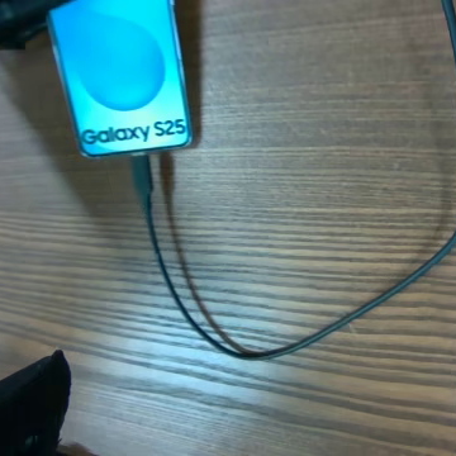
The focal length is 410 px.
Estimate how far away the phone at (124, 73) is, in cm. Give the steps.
Real span ≈ 7.1 cm
Edges: (64, 83), (182, 65)
Span in the image = √((182 − 64)² + (83 − 65)²) = 119 px
Depth = focal length × real span / span in the image = 410 × 7.1 / 119 = 24.5 cm
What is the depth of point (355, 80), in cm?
21.8
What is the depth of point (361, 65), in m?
0.216
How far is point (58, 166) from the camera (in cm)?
30.8
